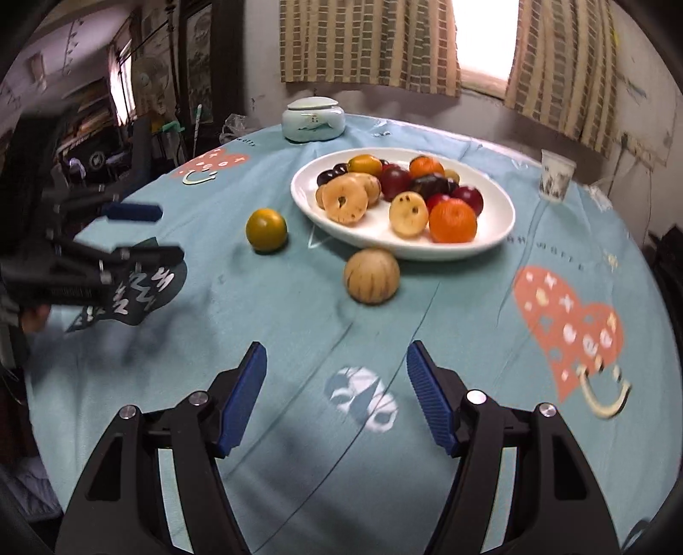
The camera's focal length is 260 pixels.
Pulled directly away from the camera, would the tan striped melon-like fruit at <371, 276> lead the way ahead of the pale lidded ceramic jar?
no

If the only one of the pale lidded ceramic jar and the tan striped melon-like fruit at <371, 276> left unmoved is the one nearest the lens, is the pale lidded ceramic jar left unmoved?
no

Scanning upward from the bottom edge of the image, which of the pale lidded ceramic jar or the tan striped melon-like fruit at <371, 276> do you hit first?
the tan striped melon-like fruit

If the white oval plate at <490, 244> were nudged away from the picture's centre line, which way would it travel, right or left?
right

